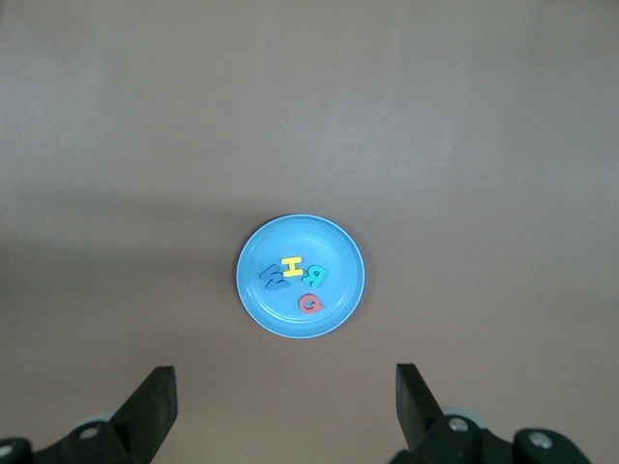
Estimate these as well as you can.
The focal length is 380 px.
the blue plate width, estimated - 7.7 inches
